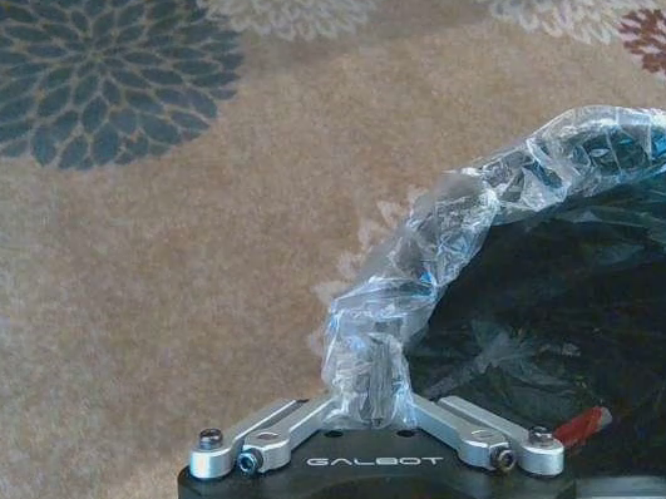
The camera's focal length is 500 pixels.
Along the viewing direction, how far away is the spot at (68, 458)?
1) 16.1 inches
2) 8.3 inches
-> 1
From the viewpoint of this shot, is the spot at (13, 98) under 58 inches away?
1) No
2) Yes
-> 2
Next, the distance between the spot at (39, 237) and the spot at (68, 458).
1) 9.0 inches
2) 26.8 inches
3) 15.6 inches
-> 1
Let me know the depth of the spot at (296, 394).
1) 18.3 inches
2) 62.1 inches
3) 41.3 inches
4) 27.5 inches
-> 1
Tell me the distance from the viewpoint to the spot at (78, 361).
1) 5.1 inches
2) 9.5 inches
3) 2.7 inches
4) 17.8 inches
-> 4
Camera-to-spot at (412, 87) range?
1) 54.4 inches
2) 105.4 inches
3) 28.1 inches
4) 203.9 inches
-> 3
